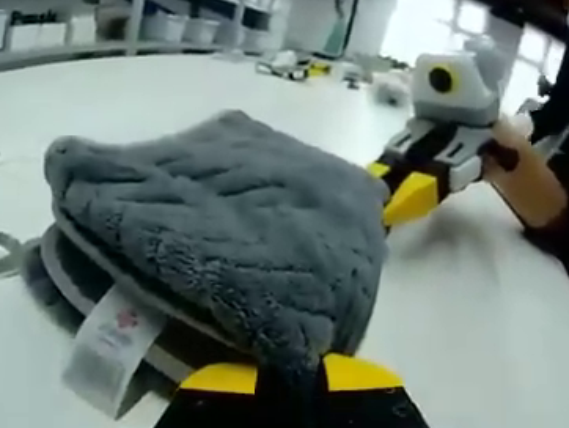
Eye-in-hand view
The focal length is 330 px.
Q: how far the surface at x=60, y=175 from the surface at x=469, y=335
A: 0.243 meters.
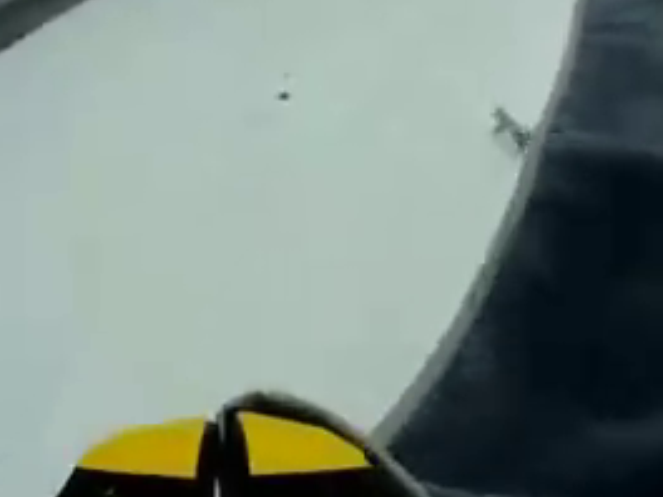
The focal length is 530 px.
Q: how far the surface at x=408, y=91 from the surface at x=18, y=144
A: 0.368 meters.
